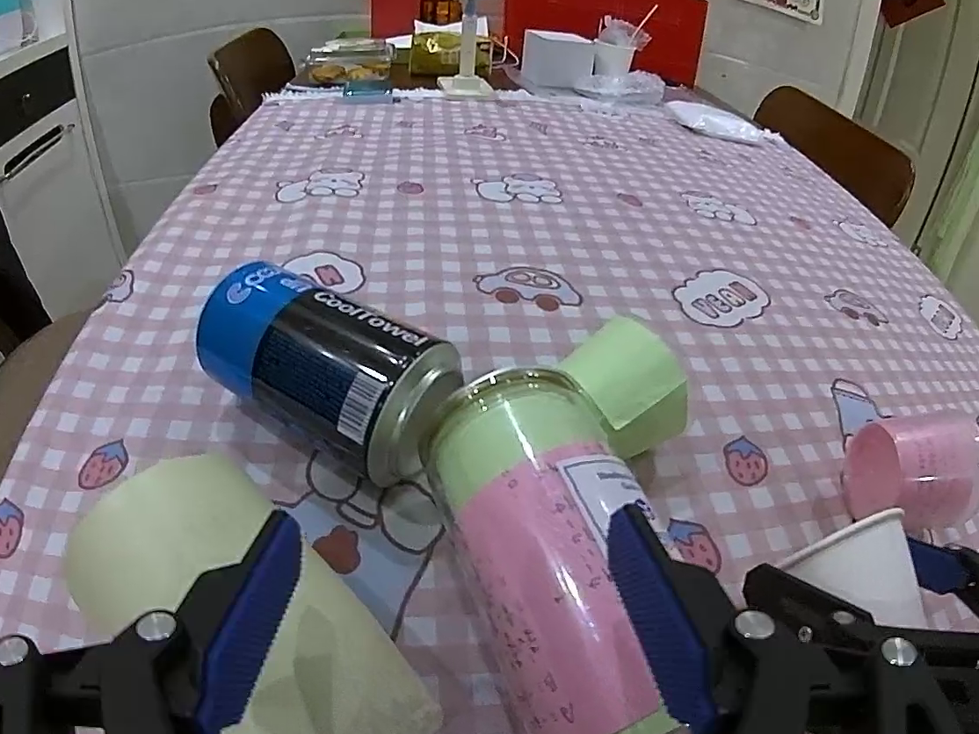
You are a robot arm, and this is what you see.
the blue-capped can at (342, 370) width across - 56 mm
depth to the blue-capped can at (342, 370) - 199 mm
